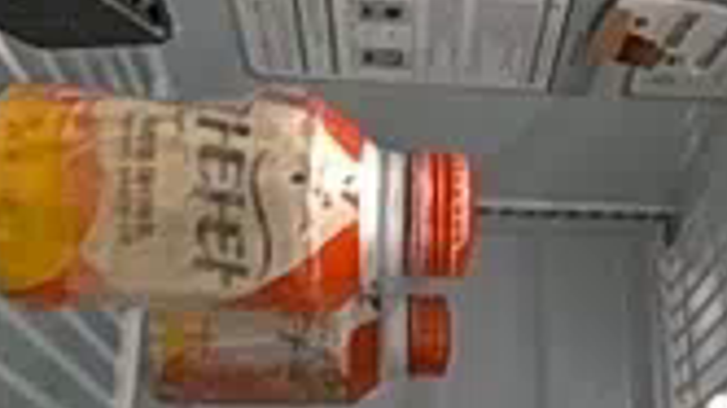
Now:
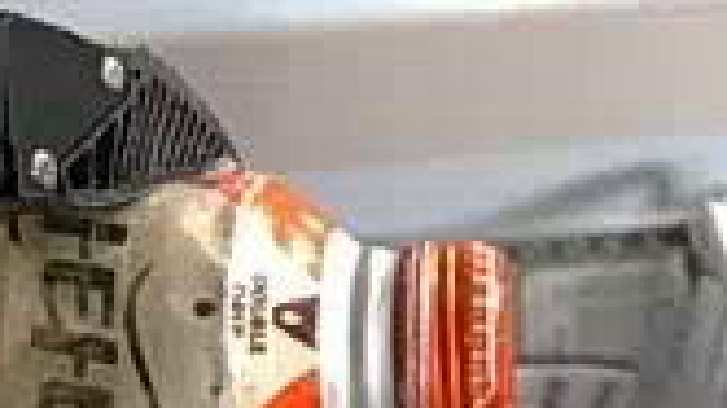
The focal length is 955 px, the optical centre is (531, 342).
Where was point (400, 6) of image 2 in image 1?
out of view
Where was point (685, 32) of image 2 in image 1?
out of view
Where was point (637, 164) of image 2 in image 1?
out of view
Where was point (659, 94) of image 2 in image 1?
out of view
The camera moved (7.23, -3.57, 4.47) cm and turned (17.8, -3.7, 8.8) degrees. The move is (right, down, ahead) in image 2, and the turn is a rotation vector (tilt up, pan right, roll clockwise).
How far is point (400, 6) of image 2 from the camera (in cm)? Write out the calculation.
Same point in image 1: out of view, so can't triangulate
Estimated depth ≈ 25.1 cm
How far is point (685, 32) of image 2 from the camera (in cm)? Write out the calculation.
Same point in image 1: out of view, so can't triangulate
Estimated depth ≈ 26.5 cm
